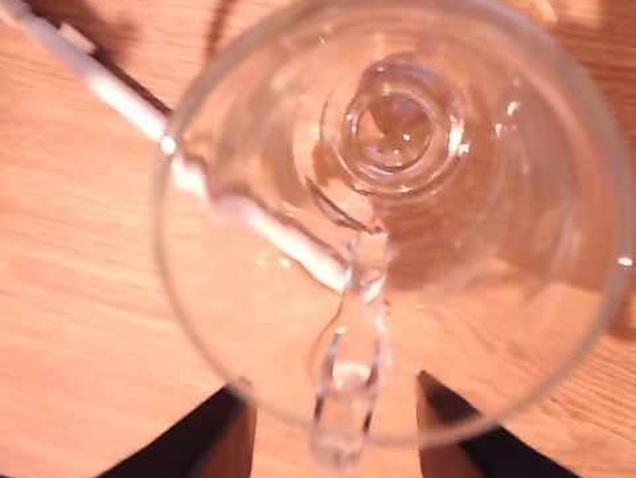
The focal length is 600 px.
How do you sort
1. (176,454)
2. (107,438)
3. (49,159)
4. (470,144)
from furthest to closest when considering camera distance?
1. (107,438)
2. (49,159)
3. (470,144)
4. (176,454)

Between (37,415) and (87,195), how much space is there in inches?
3.87

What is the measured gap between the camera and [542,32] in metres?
0.171

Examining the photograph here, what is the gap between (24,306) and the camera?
0.225 m

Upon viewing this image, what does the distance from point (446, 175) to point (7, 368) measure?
7.17 inches

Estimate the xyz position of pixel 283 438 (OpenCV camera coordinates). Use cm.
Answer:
(-1.3, 7.7, 23.0)

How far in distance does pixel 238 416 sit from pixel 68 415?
160 mm

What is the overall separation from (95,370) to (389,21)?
16.4 centimetres

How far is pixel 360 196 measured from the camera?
188 millimetres

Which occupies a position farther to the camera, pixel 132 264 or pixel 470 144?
pixel 132 264

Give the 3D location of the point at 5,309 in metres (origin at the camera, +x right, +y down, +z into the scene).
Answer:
(-0.116, 0.026, 0.226)

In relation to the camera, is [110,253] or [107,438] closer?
[110,253]

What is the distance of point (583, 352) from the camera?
197 mm

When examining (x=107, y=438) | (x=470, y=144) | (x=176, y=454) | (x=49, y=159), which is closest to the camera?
(x=176, y=454)

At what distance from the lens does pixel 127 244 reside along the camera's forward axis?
0.210 metres

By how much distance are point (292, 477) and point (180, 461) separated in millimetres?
157

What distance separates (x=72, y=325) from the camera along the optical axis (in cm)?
22.5

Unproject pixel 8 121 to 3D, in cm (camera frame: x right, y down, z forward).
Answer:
(-10.1, -3.9, 20.1)

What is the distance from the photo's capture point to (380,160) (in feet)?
0.596

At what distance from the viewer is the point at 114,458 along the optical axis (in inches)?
9.58

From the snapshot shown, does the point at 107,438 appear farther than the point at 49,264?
Yes

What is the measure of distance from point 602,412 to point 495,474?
0.471 ft

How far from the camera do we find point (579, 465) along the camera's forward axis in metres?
0.214
